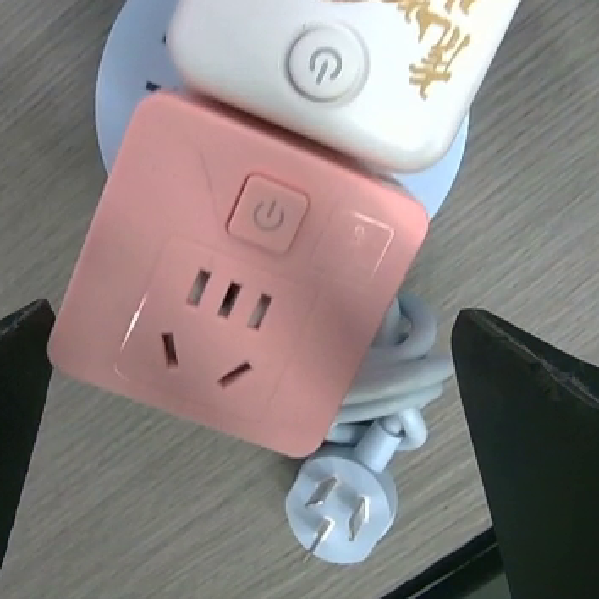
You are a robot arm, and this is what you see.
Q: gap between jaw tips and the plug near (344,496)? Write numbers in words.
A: Ten centimetres
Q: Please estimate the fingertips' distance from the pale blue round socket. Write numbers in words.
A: Seven centimetres
